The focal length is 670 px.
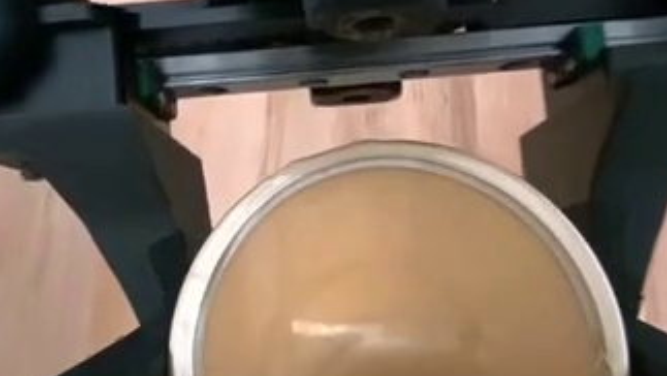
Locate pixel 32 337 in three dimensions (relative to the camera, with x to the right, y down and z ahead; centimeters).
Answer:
(-17.4, 8.6, 37.9)

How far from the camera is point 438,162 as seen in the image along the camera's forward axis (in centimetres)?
9.3

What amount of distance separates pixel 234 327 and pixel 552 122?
88 millimetres

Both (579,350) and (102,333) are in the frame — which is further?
(102,333)

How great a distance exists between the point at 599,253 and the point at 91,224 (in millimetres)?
91

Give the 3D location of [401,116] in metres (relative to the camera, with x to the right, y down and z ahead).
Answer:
(0.043, -0.045, 0.433)

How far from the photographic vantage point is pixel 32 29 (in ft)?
0.36

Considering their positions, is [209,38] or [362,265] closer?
[362,265]

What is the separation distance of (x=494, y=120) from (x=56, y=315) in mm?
291

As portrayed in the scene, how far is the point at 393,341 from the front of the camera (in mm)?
87

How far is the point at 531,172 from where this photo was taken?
154 mm

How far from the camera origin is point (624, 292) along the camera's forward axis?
119 millimetres

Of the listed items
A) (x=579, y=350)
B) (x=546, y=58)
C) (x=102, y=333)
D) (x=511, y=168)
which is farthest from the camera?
(x=511, y=168)

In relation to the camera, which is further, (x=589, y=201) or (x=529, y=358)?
(x=589, y=201)

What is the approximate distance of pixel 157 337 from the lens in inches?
3.55

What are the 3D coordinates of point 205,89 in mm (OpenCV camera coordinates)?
(-26, -19, 135)

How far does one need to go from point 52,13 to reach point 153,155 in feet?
0.09

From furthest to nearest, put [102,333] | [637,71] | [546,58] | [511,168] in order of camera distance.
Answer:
[511,168] → [102,333] → [546,58] → [637,71]

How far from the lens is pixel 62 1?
122 mm

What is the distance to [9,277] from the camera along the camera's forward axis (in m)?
0.40

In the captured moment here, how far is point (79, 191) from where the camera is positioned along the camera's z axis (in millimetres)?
115

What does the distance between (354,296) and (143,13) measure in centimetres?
6.8
